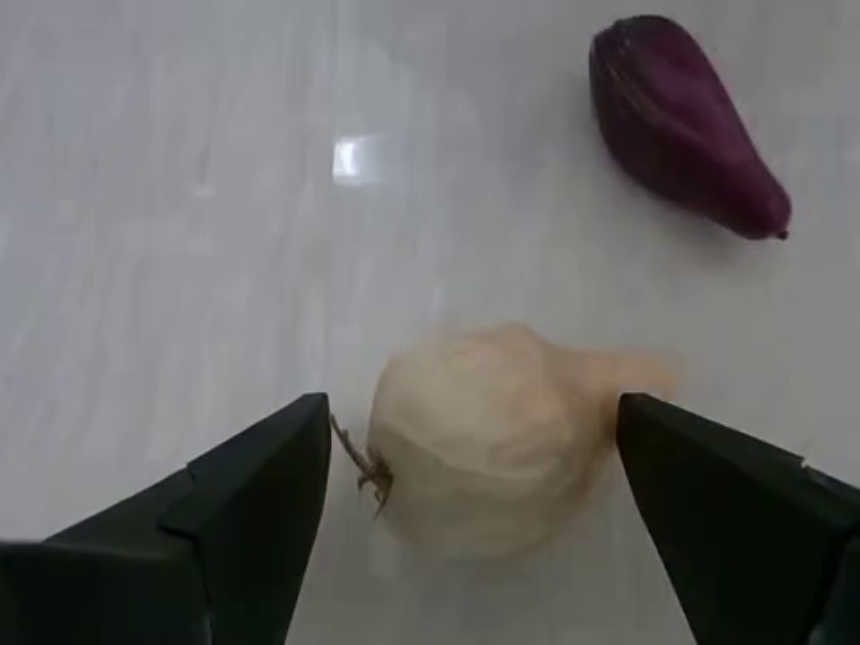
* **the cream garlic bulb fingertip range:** 1.2 cm
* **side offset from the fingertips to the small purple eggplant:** Right 4.5 cm
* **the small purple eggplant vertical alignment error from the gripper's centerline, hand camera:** Up 5.5 cm
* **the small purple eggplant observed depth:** 12.2 cm
